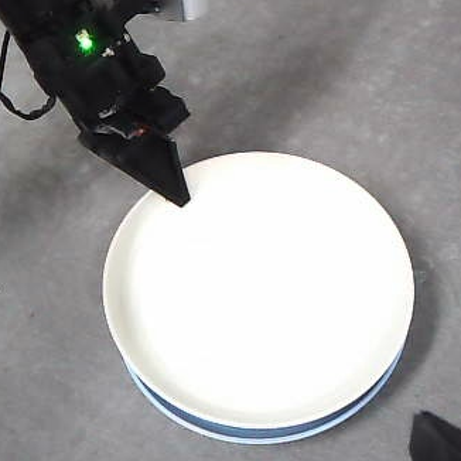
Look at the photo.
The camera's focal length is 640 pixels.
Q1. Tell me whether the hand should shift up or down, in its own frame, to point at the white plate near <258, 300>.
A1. down

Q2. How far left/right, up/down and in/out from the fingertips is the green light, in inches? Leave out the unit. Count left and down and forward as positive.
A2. (2.2, -2.6, 12.5)

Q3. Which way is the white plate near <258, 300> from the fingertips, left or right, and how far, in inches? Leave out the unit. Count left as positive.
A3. -2.2

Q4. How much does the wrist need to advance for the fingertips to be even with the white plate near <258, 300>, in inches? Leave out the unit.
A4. 11.9

